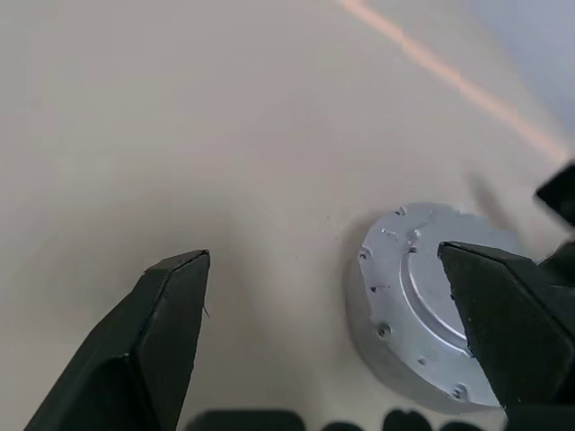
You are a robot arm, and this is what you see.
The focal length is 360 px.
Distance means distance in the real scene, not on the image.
The segment joining the point at (x=544, y=328) and the point at (x=254, y=253) has a length of 10.5 cm.
Checking the point at (x=534, y=342) against the point at (x=255, y=234), the farther from the camera turns out to be the point at (x=255, y=234).
The distance of the point at (x=521, y=329) from the point at (x=534, y=342) is about 0.3 cm.
In camera coordinates, the point at (x=359, y=347) has a depth of 15.2 cm.
Along the camera's viewing axis, the point at (x=526, y=283) is 6.9 cm out.
Between the point at (x=521, y=329) and the point at (x=254, y=253), the one that comes first in depth is the point at (x=521, y=329).
